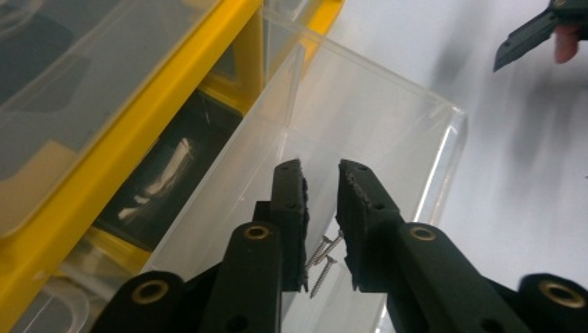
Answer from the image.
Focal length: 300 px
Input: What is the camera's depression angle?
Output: 68°
